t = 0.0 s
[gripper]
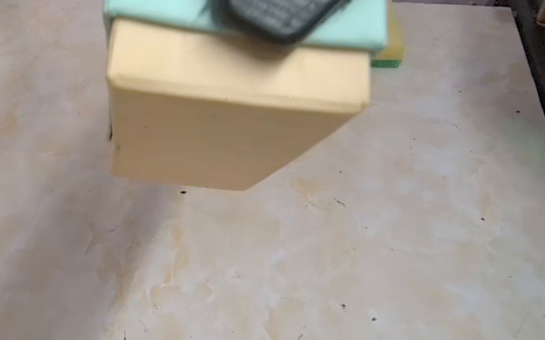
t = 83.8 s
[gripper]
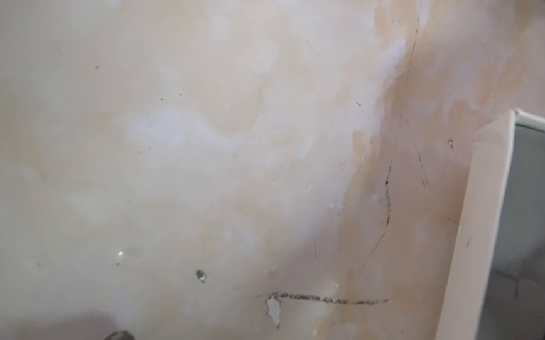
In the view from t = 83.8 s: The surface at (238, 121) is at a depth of 4.7 inches.
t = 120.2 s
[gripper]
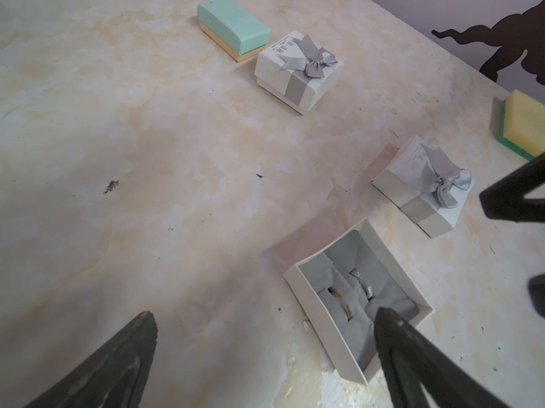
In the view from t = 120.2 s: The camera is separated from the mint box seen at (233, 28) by 10.2 inches.
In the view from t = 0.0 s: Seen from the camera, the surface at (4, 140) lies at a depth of 14.9 inches.
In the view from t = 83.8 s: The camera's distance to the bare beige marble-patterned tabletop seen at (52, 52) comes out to 4.4 inches.
